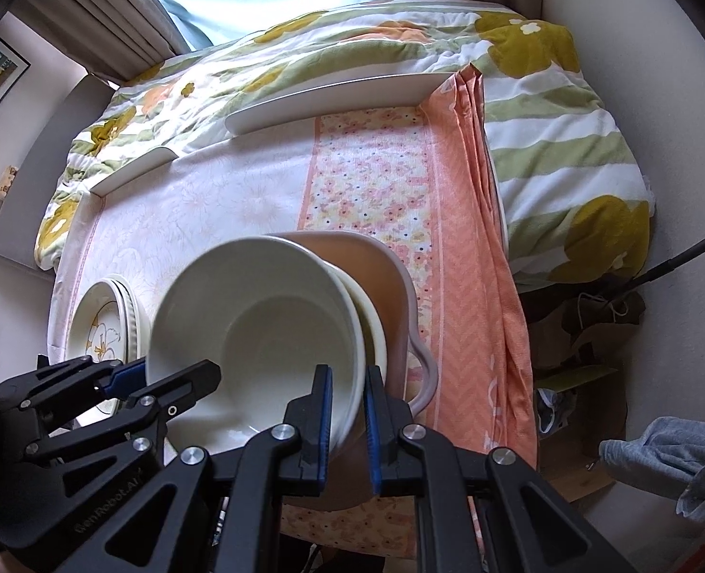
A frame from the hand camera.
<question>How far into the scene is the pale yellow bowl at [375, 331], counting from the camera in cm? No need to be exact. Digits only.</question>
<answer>12</answer>
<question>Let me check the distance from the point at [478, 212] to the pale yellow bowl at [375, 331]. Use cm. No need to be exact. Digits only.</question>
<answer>10</answer>
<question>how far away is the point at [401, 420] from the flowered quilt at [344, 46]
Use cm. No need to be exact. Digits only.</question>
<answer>67</answer>
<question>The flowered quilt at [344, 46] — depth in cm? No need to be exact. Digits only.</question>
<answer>46</answer>
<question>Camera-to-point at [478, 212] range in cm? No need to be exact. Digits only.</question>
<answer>16</answer>
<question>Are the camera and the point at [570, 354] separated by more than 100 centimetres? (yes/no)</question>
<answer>no</answer>
